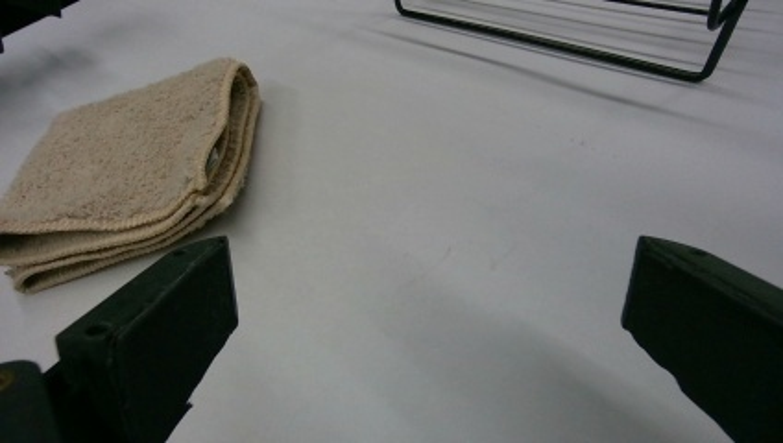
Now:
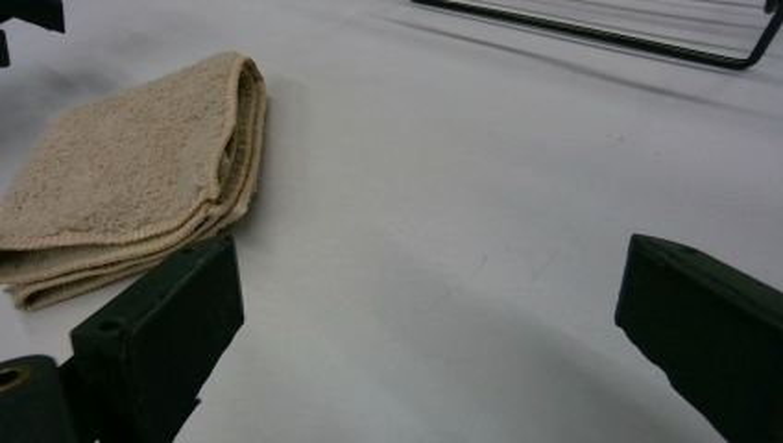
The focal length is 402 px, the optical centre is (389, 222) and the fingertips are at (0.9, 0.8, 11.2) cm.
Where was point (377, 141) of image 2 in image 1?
[360, 142]
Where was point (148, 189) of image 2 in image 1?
[143, 182]
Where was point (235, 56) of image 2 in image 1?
[230, 62]
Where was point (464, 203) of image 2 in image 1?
[436, 201]
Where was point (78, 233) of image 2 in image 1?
[75, 220]
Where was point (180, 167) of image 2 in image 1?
[173, 162]
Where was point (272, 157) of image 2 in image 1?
[260, 155]
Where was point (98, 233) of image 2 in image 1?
[94, 220]
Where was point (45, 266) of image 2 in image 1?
[43, 250]
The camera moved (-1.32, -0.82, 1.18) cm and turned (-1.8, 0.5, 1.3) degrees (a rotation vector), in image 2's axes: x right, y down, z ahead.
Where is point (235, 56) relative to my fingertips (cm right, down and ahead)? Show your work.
Match in image 1: (230, 62)
Lens distortion: small
Corrected for the turn = (230, 62) rotated by (1.8, -0.5, -1.3) degrees = (220, 50)
Disparity in x = 220 - 235 = -15 px
Pixels from centre = 220 - 389 = -169 px
Depth = (focal length × move right - pixels from centre × move ahead) / disparity = (402 × (-1.32) - (-169) × 1.18) / (-15) = (-530.64 - (-199.42)) / (-15) = -331.22 / (-15) = 22.1 cm
Right of the camera ≈ -8.6 cm
Down from the camera ≈ -9.2 cm
From the fingertips = (right, down, depth) - fingertips = (-8.6, -9.2, 22.1) - (0.9, 0.8, 11.2) = (-9.5, -10.0, 10.9) cm
Between the fingers? no
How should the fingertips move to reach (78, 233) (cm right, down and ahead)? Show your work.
Match in image 1: (75, 220)
Lens distortion: small
Corrected for the turn = (75, 220) rotated by (1.8, -0.5, -1.3) degrees = (69, 215)
Disparity in y = 215 - 233 = -18 px
Pixels from centre = 215 - 222 = -7 px
Depth = (focal length × move down - pixels from centre × move ahead) / disparity = (402 × (-0.82) - (-7) × 1.18) / (-18) = (-329.64 - (-8.26)) / (-18) = -321.38 / (-18) = 17.9 cm
Right of the camera ≈ -14.0 cm
Down from the camera ≈ 0.5 cm
From the fingertips = (right, down, depth) - fingertips = (-14.0, 0.5, 17.9) - (0.9, 0.8, 11.2) = (-14.9, -0.3, 6.7) cm
Between the fingers? no
